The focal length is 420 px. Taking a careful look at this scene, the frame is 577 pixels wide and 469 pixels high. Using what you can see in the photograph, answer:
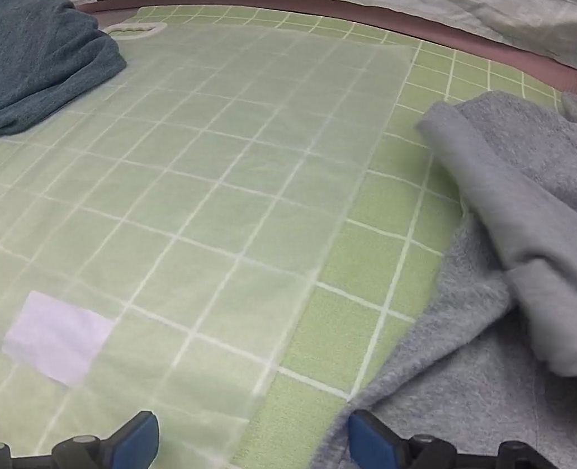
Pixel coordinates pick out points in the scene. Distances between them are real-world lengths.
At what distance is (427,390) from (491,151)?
15.9cm

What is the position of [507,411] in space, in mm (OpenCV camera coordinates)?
(95, 69, 147)

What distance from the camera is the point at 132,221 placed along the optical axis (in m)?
0.230

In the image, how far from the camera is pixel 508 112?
0.262 m

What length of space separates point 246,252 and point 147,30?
38.3cm

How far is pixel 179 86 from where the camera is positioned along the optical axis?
1.099 feet

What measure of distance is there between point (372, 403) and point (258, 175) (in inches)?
6.05

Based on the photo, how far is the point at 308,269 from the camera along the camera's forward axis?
0.206m

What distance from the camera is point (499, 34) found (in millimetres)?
383

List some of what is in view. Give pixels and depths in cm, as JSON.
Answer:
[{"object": "white label", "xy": [58, 337], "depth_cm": 17.9}, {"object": "grey zip hoodie", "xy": [550, 228], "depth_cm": 18.7}, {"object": "translucent sheet", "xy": [164, 183], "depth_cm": 25.1}, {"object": "green checked cloth", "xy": [371, 228], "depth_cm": 22.6}]

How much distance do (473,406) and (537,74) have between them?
15.72 inches

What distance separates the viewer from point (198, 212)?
0.233m

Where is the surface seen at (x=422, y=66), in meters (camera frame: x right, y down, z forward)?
(0.131, -0.169, 0.372)

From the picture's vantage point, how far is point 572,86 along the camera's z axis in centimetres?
36.9

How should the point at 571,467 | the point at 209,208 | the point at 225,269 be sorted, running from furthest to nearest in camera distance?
the point at 209,208 > the point at 225,269 > the point at 571,467

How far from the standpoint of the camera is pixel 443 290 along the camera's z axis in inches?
7.24

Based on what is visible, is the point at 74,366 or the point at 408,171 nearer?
the point at 74,366

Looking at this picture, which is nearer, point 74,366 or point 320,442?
point 320,442
